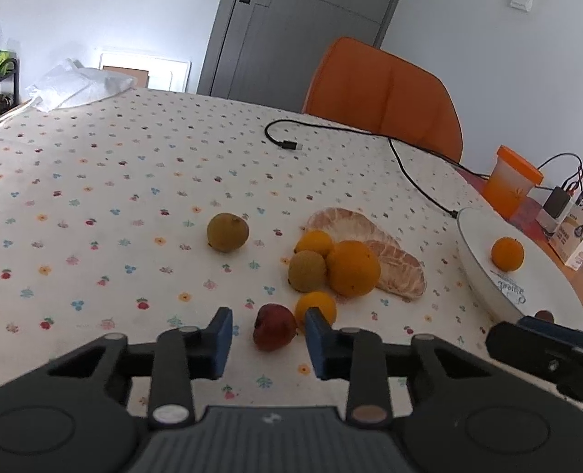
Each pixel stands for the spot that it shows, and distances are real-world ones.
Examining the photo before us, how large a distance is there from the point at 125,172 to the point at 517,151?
1.12 meters

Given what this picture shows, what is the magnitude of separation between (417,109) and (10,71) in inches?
70.29

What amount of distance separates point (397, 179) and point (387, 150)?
0.12m

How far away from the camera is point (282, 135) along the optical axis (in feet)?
1.42

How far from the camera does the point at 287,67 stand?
159.2 centimetres

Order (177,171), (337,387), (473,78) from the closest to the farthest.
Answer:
(337,387), (177,171), (473,78)

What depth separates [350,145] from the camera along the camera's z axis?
19.59 inches

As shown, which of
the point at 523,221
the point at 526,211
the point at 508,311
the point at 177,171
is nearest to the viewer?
the point at 508,311

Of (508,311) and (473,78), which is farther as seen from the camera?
(473,78)

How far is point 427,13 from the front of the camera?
1.26 meters

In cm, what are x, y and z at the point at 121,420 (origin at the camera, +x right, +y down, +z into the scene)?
(-3.2, 3.6, 5.2)

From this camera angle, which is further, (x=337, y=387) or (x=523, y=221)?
(x=523, y=221)

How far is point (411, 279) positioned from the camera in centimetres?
25.1

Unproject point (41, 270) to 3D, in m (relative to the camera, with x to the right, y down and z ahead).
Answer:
(-0.146, 0.020, 0.159)

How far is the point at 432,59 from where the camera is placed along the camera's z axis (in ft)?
4.13

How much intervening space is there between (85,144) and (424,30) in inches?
62.06

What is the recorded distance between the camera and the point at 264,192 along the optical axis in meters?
0.31

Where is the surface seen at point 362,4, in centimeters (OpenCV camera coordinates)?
(39.0, -120.7, 144.0)

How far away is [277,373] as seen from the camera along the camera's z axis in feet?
0.55

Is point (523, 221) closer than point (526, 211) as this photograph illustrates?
Yes

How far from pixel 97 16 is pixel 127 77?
1.29 metres

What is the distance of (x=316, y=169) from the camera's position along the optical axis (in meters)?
0.38

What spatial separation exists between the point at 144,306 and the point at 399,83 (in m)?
0.84
